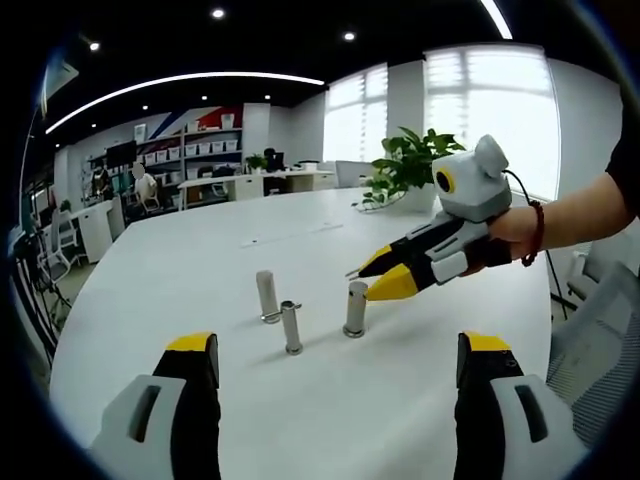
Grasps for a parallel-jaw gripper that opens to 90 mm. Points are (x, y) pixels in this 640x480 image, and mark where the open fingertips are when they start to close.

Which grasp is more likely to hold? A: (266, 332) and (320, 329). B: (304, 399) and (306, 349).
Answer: A

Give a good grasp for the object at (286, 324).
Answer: [[280, 322], [304, 331]]

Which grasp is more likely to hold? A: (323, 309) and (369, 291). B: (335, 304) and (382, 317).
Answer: B

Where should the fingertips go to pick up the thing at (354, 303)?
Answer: [[343, 316], [374, 305]]

